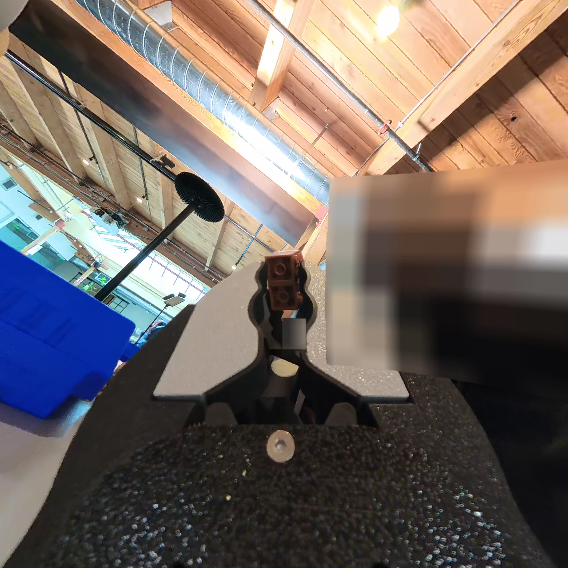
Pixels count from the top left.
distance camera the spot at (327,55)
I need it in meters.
2.03 m
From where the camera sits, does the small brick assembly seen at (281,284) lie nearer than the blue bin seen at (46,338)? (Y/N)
Y
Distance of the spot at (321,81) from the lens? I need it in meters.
2.18 m
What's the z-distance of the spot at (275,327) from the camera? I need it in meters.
0.18 m
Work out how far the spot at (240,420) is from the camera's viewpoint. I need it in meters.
0.16 m
